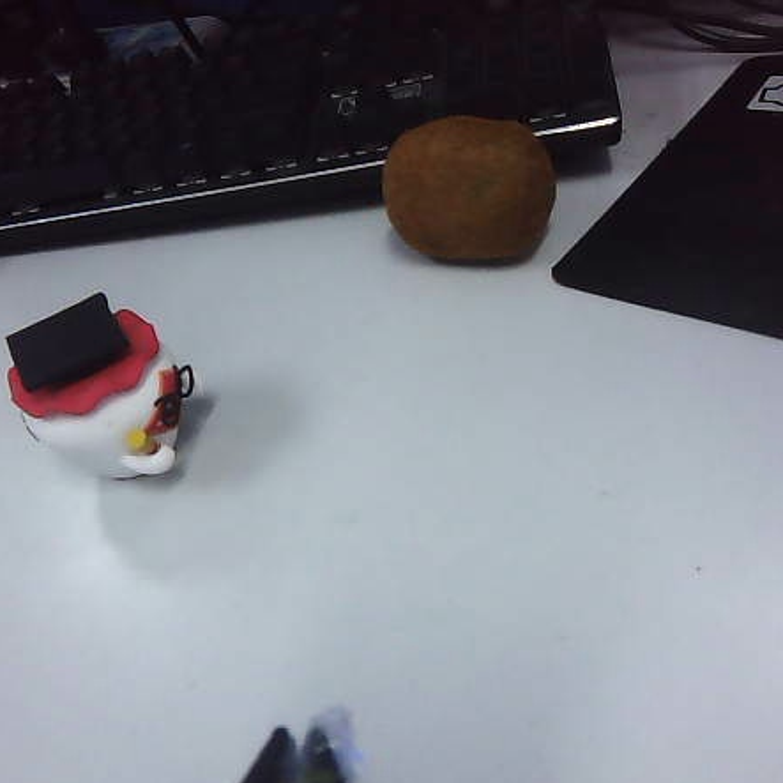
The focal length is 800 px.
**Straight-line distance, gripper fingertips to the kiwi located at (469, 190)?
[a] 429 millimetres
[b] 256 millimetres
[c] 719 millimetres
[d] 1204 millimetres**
[b] 256 millimetres

